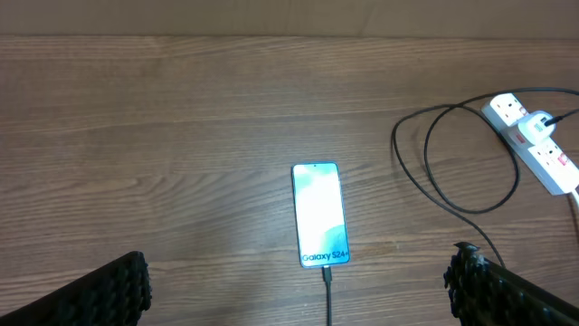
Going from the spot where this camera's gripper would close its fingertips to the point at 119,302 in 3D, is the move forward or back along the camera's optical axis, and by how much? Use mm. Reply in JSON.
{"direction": "back", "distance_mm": 18}

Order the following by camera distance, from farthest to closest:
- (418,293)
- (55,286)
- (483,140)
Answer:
(483,140) > (418,293) > (55,286)

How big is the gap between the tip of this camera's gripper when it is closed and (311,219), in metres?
0.361

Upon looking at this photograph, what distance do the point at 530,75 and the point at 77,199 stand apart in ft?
2.827

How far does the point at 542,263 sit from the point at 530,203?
102 mm

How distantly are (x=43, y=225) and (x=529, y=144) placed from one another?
77.1 centimetres

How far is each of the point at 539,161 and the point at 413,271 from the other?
0.310 metres

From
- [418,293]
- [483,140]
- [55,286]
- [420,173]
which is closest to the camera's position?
[55,286]

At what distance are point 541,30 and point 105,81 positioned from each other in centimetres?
85.5

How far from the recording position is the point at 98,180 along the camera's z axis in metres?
0.429

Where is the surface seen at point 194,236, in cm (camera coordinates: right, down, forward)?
(-13.9, 10.6, 42.7)

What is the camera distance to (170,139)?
1.514 feet

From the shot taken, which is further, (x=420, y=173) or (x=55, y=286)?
(x=420, y=173)

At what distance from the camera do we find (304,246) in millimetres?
438

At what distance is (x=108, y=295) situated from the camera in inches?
2.82

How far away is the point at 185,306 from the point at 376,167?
360 millimetres

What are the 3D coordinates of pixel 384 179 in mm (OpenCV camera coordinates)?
(159, 27, 495)

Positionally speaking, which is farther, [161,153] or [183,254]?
[161,153]

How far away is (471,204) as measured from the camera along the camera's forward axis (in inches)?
19.92

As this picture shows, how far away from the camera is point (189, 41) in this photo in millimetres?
515

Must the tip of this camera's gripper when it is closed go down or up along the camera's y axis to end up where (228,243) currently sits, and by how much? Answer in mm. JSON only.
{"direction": "down", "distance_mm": 83}

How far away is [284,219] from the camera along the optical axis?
45.2cm

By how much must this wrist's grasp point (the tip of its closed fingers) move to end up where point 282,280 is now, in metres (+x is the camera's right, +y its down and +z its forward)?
(-0.010, 0.136, 0.332)

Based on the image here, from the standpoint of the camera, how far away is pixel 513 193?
523 mm

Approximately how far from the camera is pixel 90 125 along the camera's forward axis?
0.450m

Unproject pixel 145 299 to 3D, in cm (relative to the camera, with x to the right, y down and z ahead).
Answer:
(-4.6, 4.3, 9.2)

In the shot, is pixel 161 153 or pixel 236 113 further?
pixel 236 113
